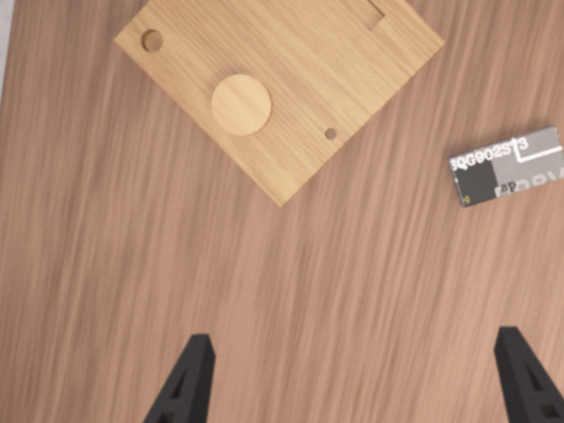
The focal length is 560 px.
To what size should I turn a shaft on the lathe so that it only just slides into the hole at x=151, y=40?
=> 1.2 centimeters
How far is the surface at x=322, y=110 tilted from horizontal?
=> 0 deg
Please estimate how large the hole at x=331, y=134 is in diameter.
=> 0.6 centimeters
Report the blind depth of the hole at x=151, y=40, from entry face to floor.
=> 0.7 centimeters
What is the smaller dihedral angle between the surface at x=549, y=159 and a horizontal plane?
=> 0 deg
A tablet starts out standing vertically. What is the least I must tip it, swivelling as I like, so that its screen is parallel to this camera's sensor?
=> 79 deg
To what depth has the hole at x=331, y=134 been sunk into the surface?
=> 0.8 centimeters
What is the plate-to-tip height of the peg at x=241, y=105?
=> 0.7 centimeters
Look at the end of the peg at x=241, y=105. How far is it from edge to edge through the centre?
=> 3.1 centimeters
